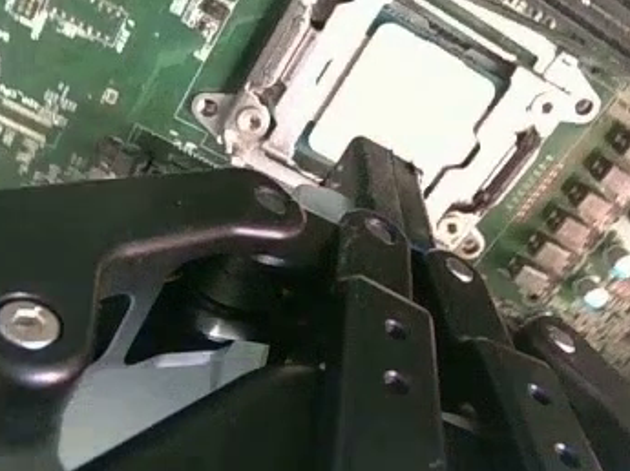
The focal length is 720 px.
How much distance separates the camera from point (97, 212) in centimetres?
9.0

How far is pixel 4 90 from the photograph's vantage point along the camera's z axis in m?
0.21

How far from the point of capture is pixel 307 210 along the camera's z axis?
0.12 meters

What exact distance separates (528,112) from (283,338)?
0.416 feet

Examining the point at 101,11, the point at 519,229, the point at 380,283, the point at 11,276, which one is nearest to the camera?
the point at 11,276

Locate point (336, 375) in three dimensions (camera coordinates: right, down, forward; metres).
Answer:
(0.003, 0.016, 0.082)

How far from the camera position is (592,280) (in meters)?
0.24

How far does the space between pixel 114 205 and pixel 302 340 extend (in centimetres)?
3.4

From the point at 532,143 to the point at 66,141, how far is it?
139mm

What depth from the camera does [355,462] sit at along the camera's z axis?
0.07m

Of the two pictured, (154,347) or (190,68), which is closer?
(154,347)

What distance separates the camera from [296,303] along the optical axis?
115 mm

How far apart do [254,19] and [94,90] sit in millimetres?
52

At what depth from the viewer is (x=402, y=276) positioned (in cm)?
11.2

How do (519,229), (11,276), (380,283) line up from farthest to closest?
1. (519,229)
2. (380,283)
3. (11,276)

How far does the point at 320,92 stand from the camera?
0.20 m

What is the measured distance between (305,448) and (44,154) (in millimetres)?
171

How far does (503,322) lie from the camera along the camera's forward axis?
11.6 centimetres

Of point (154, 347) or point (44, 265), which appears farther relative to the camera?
point (154, 347)

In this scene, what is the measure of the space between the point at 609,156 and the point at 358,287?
15.4 cm

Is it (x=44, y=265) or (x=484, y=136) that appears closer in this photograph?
(x=44, y=265)

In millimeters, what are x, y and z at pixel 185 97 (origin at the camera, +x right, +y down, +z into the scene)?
(-38, -40, 211)

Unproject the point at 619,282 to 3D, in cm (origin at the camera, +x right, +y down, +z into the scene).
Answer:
(10.5, 1.6, 24.7)
